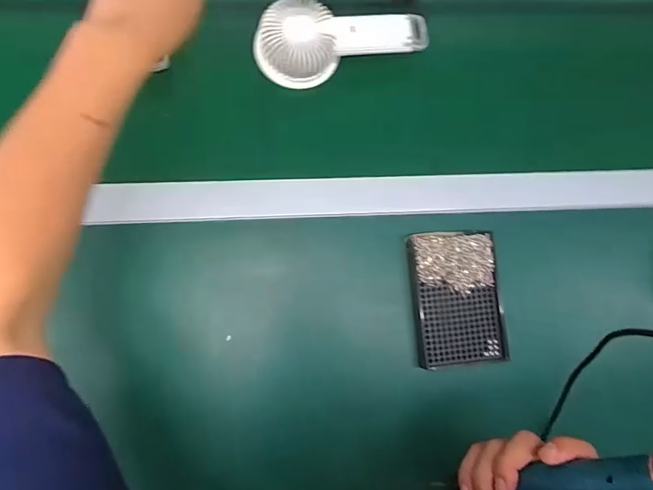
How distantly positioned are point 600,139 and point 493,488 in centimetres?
81.6

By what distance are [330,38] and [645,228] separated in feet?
1.360

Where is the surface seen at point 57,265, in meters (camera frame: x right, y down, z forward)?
(-0.188, 0.014, 0.301)

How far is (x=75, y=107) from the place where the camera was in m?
0.304

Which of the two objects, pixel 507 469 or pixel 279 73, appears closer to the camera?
pixel 507 469

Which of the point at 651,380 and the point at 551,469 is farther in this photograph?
the point at 651,380

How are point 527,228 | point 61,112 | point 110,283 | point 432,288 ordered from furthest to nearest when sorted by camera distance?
point 527,228 > point 110,283 > point 432,288 > point 61,112

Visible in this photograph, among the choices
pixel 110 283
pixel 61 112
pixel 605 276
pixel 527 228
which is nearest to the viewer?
pixel 61 112

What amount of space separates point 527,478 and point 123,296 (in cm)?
44.8

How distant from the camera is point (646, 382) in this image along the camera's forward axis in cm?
51.8

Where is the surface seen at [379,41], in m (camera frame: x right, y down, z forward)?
(0.058, -0.222, 0.470)

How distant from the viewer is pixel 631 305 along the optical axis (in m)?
0.540

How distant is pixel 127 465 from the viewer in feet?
1.572

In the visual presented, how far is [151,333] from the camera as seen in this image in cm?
52.3

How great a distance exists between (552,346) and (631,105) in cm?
48.1

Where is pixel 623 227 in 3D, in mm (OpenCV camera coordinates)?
(359, -21, 520)

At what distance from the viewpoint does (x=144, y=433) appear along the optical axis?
19.62 inches

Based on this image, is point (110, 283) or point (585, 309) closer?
point (110, 283)

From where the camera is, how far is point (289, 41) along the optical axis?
1.452 ft

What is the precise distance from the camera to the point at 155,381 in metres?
0.517

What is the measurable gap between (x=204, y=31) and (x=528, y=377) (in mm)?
717

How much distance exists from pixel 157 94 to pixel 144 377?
0.332 metres

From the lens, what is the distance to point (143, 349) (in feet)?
1.696
